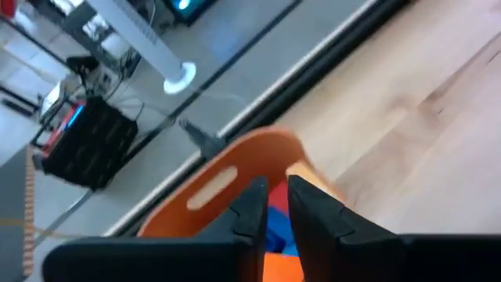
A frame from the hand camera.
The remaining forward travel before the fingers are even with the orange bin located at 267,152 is 7.8 cm.
